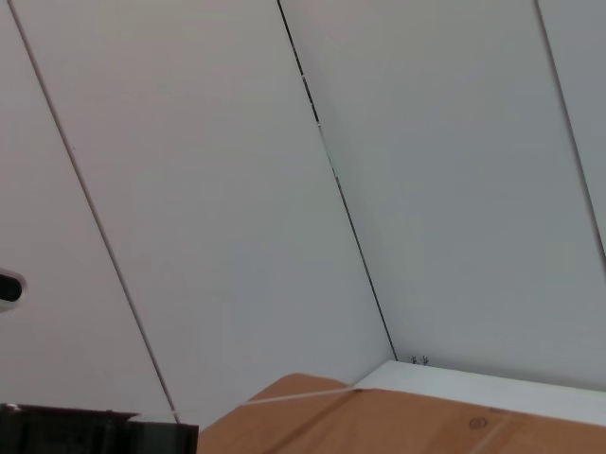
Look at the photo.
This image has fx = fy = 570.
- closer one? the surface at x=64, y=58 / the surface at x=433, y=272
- The surface at x=64, y=58
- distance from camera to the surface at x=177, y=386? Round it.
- Roughly 82 centimeters
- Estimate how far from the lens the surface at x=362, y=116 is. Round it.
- Roughly 89 centimeters
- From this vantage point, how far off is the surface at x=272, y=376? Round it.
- Roughly 91 centimeters
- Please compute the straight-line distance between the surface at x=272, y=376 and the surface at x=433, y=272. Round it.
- Roughly 30 centimeters
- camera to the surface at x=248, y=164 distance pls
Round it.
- Roughly 90 centimeters
